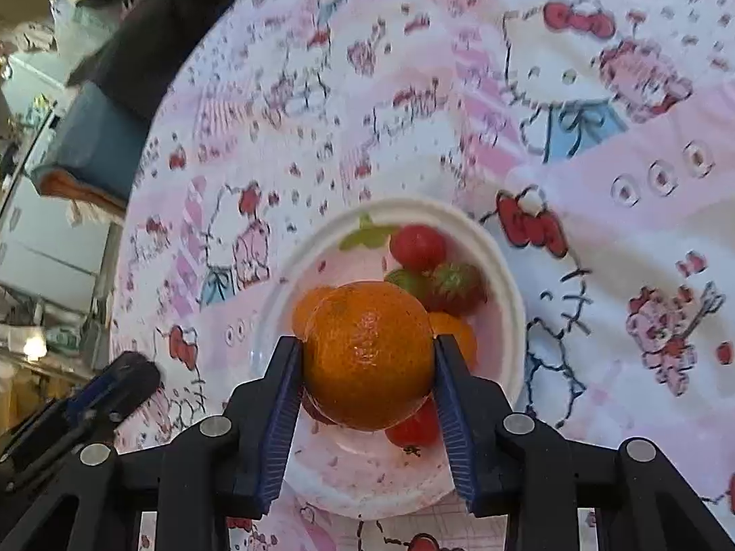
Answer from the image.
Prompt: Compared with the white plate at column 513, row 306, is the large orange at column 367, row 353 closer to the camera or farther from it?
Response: closer

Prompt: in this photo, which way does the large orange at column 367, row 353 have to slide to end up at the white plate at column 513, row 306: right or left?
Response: right

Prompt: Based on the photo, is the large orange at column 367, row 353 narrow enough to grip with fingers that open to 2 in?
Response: yes

